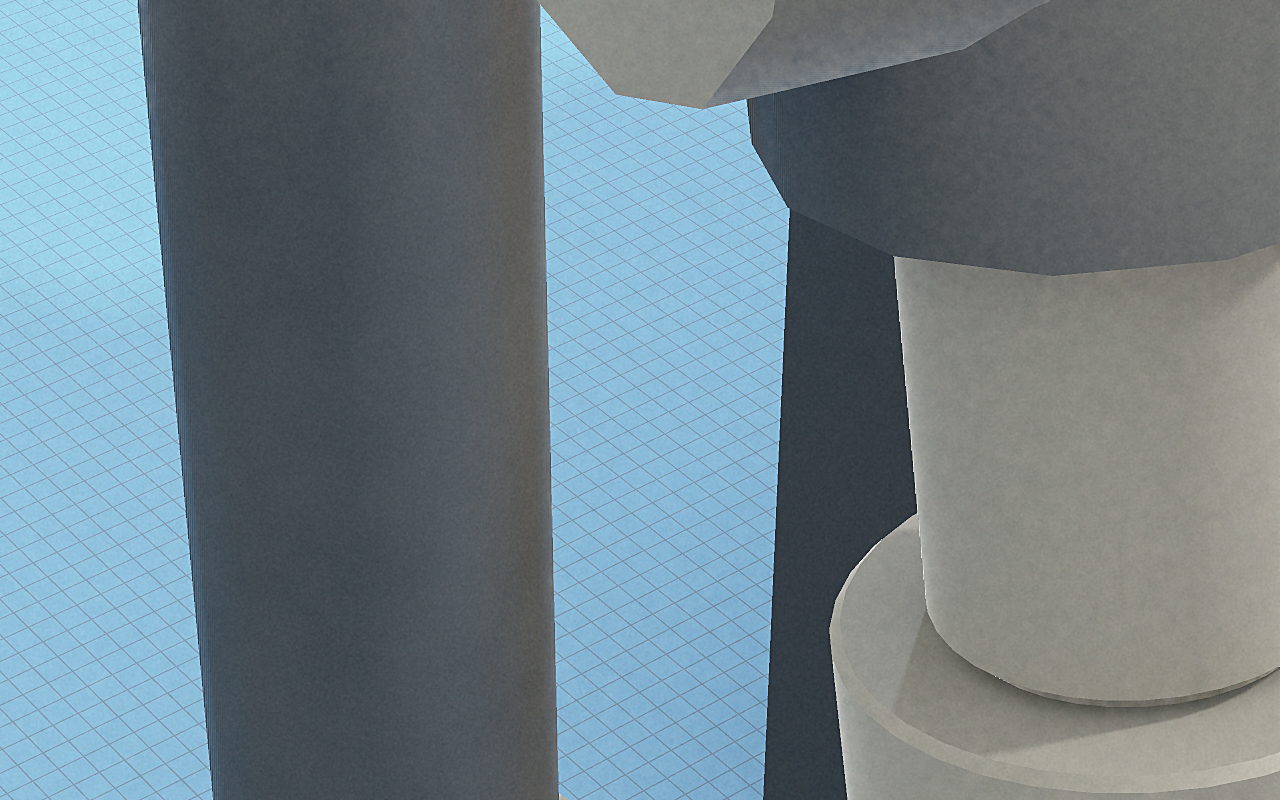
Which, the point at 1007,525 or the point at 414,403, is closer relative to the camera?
the point at 1007,525

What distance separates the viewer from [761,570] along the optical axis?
1.253m

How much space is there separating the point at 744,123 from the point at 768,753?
463 millimetres

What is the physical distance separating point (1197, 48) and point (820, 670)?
0.686 meters

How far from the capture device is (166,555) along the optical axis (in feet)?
4.120

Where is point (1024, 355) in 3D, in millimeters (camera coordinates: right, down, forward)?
(43, -5, 403)

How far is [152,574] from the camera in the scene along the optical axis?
124.7 cm

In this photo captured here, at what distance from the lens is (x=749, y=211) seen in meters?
1.432

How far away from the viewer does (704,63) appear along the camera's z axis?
357mm

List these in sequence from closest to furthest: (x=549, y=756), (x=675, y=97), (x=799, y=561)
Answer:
1. (x=675, y=97)
2. (x=549, y=756)
3. (x=799, y=561)

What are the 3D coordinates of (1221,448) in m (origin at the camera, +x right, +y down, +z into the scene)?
(0.066, 0.005, 0.406)

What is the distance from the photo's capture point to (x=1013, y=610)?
0.422 meters

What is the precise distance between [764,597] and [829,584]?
22.1 centimetres

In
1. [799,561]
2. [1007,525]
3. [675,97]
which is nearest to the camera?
[675,97]

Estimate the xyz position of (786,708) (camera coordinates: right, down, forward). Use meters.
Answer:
(0.043, 0.091, 1.060)

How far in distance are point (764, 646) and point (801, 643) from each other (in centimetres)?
18.0

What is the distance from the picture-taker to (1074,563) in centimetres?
41.4

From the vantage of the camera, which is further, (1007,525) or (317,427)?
(317,427)

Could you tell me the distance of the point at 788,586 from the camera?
40.69 inches

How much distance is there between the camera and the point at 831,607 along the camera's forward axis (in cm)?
102.5

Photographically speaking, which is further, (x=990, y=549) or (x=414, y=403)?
(x=414, y=403)

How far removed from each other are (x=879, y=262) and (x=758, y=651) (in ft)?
0.979

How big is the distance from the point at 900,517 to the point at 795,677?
0.083 metres
